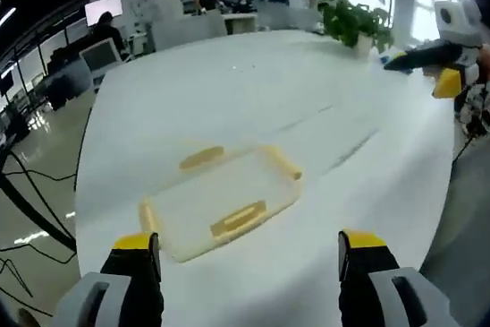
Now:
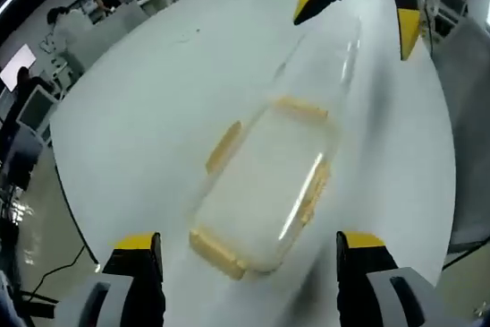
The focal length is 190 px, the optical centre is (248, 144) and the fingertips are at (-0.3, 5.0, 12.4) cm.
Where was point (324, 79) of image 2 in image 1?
[321, 147]
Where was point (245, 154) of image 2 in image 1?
[214, 173]
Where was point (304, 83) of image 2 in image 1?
[302, 143]
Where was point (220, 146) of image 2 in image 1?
[196, 156]
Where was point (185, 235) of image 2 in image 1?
[137, 201]
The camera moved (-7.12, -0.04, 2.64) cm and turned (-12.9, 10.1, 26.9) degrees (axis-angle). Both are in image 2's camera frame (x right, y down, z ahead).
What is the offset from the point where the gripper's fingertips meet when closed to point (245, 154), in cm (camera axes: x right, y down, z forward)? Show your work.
Same point in image 1: (214, 173)
Lens distortion: small
Without the rotation = (214, 173) rotated by (12.9, -10.1, -26.9) degrees = (188, 152)
Shift in x = 188 - 245 = -57 px
Pixels from centre = 188 - 248 = -60 px
Depth = (focal length * move right - pixels from centre * move ahead) / shift = (190 * (-7.12) - (-60) * 2.64) / (-57) = (-1352.8 - (-158.4)) / (-57) = -1194.4 / (-57) = 21.0 cm
Right of the camera = (x - centre x) * depth / focal length = (245 - 248) * 21.0 / 190 = -0.3 cm
Down from the camera = (y - centre y) * depth / focal length = (154 - 144) * 21.0 / 190 = 1.1 cm
Offset = (right, down, depth) - fingertips = (-0.3, 1.1, 21.0) - (-0.3, 5.0, 12.4) = (0.0, -3.9, 8.6) cm
Would closing now pinch that exact spot? no
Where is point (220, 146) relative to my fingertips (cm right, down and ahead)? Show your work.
Same point in image 1: (196, 156)
Lens distortion: small
Without the rotation = (196, 156) rotated by (12.9, -10.1, -26.9) degrees = (161, 146)
Shift in x = 161 - 220 = -59 px
Pixels from centre = 161 - 248 = -87 px
Depth = (focal length * move right - pixels from centre * move ahead) / shift = (190 * (-7.12) - (-87) * 2.64) / (-59) = (-1352.8 - (-229.68)) / (-59) = -1123.12 / (-59) = 19.0 cm
Right of the camera = (x - centre x) * depth / focal length = (220 - 248) * 19.0 / 190 = -2.8 cm
Down from the camera = (y - centre y) * depth / focal length = (146 - 144) * 19.0 / 190 = 0.2 cm
Offset = (right, down, depth) - fingertips = (-2.8, 0.2, 19.0) - (-0.3, 5.0, 12.4) = (-2.5, -4.8, 6.6) cm
Would closing now pinch that exact spot? no
